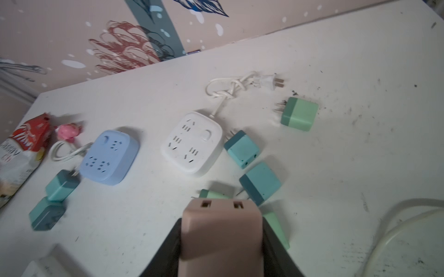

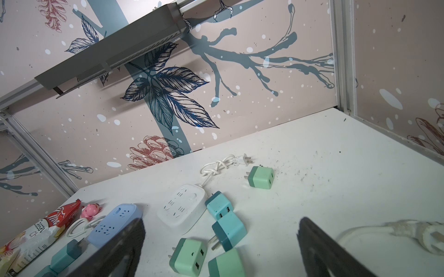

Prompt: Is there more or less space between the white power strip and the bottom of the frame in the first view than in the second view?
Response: More.

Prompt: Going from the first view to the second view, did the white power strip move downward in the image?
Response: Yes.

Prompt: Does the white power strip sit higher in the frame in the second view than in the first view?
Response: No.

